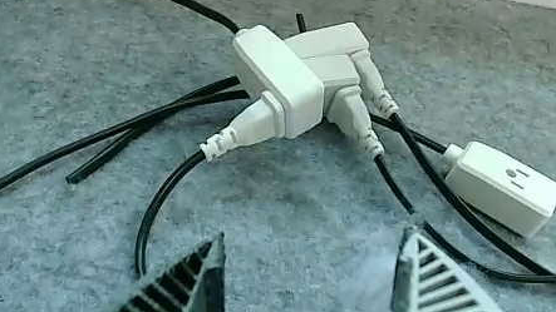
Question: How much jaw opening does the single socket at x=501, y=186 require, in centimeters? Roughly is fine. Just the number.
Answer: 3

